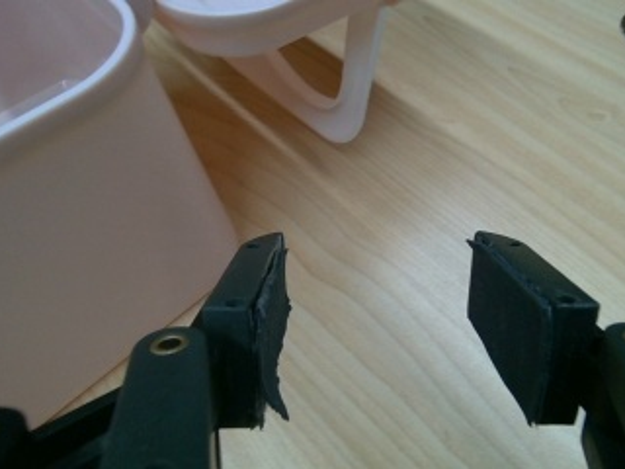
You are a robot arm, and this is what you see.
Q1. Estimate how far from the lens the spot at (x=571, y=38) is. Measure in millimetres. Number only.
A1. 271

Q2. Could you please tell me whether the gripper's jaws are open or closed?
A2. They are open.

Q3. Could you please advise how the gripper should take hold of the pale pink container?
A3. Please grasp it gently by its rim or wall, without squeezing the plastic too hard.

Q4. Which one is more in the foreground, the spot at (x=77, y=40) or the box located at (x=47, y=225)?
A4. box located at (x=47, y=225)

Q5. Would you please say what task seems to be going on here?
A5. The gripper seems to be positioned near a pale plastic container, possibly to handle it or its lid-like part.

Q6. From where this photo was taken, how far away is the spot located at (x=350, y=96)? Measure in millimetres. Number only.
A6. 224

